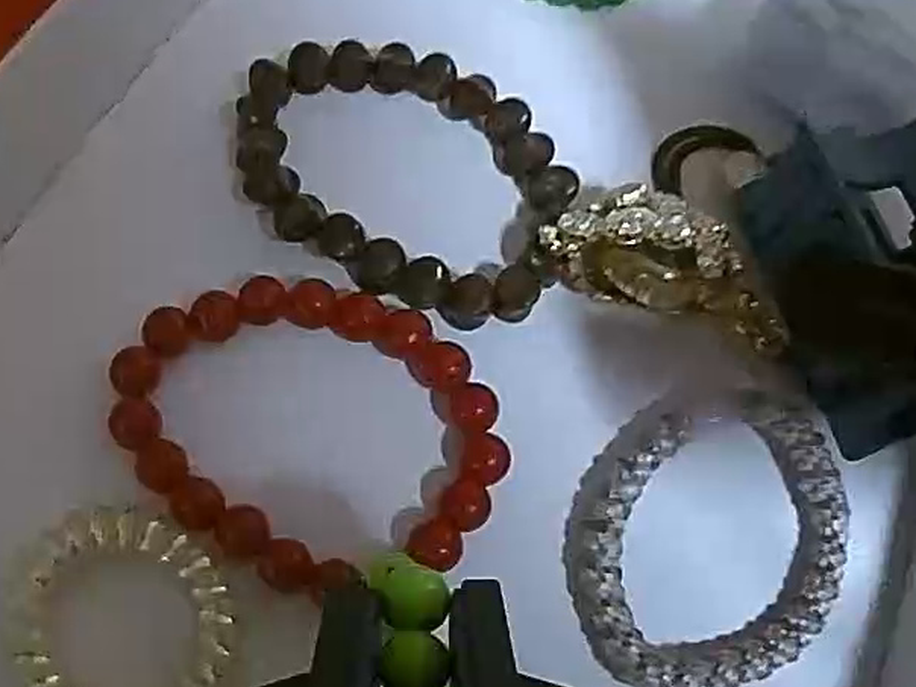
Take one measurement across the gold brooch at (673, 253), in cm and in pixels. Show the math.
Real size ≈ 2.2 cm
Edge pixels: (655, 309), (689, 207)
Size in the image = √((689 − 655)² + (309 − 207)²) = 108 px
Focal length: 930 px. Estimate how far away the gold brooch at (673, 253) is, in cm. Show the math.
Distance = focal length × real size / size in the image = 930 × 2.2 / 108 = 18.9 cm
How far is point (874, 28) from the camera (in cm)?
19.4
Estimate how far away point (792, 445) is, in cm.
18.1
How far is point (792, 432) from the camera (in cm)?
18.3
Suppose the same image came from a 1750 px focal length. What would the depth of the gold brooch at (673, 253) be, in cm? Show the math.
Distance = focal length × real size / size in the image = 1750 × 2.2 / 108 = 35.6 cm
